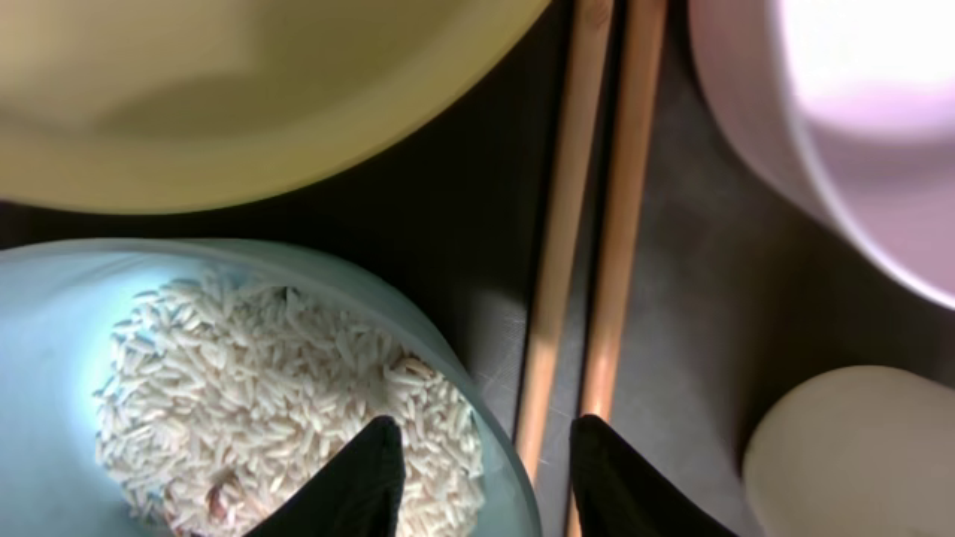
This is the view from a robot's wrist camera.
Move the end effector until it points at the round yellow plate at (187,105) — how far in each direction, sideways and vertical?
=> 6.2cm left; 5.9cm up.
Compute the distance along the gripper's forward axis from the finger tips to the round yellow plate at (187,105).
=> 3.7cm.
